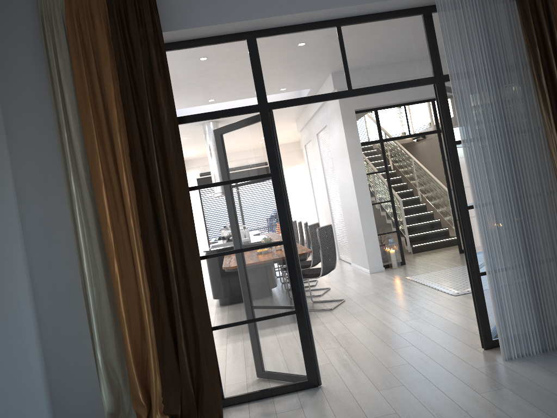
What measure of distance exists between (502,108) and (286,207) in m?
1.74

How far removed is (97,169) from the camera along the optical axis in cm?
318

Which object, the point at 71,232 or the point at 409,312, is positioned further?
the point at 409,312

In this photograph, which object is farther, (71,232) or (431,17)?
(431,17)

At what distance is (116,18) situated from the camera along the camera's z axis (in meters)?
3.23

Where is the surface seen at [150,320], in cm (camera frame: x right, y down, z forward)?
(-84, 82, 318)

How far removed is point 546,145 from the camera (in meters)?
3.54

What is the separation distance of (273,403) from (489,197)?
7.02 ft

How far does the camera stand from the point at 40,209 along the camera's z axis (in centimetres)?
323

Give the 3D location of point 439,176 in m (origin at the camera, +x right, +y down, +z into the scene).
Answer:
(4.28, -0.54, 12.79)

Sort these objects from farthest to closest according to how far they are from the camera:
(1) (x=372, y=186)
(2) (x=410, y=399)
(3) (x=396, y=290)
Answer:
(1) (x=372, y=186), (3) (x=396, y=290), (2) (x=410, y=399)

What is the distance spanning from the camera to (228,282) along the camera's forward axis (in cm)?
355

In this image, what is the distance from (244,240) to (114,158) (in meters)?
1.09

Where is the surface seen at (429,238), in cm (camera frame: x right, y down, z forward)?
(298, 82, 951)

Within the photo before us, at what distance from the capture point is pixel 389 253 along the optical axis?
7.95m

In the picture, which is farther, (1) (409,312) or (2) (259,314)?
(1) (409,312)

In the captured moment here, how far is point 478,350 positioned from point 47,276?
320 cm

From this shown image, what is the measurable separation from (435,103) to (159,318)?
261 inches

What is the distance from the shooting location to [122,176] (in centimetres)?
317

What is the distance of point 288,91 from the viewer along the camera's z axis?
364 cm

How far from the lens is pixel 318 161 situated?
10.5 metres

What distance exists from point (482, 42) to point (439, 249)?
6265mm

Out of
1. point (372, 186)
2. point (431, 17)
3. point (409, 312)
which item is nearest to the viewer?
point (431, 17)
